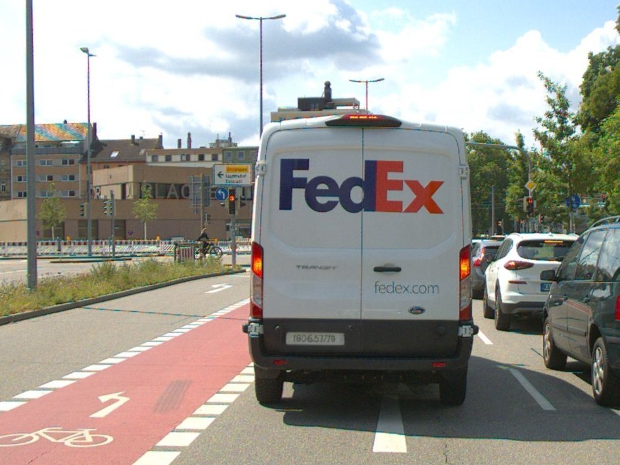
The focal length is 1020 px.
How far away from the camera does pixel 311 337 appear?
869 cm

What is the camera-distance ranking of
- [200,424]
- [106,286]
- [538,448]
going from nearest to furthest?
[538,448], [200,424], [106,286]

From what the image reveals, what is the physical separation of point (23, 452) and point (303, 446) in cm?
201

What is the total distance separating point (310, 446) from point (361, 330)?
4.04 feet

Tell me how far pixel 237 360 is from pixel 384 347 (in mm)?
4813

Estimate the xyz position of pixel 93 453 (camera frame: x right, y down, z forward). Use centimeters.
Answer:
(-154, 151, 745)

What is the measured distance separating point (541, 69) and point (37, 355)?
22259mm

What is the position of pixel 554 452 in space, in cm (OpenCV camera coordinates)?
(180, 155, 742)

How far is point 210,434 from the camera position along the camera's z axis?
8213 mm

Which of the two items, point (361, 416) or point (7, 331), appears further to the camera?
point (7, 331)

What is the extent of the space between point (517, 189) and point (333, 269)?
45.1 metres

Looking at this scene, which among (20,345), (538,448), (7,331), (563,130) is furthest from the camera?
(563,130)

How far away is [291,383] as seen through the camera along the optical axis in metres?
9.73

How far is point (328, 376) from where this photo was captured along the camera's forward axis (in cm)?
952

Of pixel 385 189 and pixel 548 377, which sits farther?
pixel 548 377

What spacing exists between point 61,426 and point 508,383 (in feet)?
16.2

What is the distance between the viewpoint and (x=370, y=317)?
859cm

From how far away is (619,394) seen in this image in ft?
30.7

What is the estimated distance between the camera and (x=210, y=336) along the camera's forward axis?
53.1 feet

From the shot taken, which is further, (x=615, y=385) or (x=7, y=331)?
(x=7, y=331)

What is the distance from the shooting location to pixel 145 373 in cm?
1185

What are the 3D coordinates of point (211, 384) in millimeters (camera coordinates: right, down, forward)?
(-1042, 1547, 11006)

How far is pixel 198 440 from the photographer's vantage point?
8036mm
